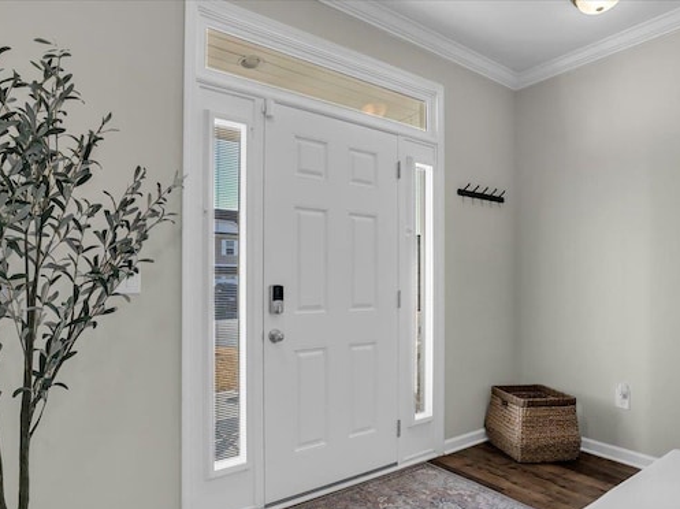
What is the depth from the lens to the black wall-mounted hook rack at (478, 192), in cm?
336.5
